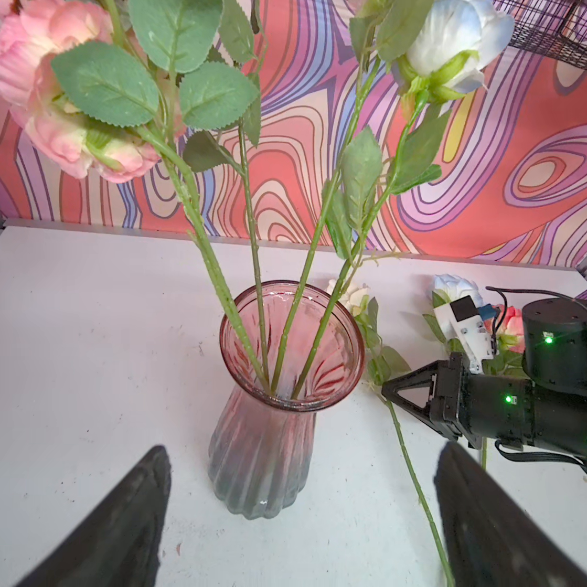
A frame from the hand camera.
To reach the vase at [264, 435], the hand has to go left.
To reach the green stem at [183, 183], the hand has to go left.
The TCP, moving up or down in the tool frame to center on the green stem at [183, 183], needs to go 41 millimeters up.
The remaining forward travel before the fingers are even with the vase at [264, 435] is 122 millimeters.
Only counting the approach direction, the green stem at [183, 183] is forward of the fingertip plane by 123 millimeters.
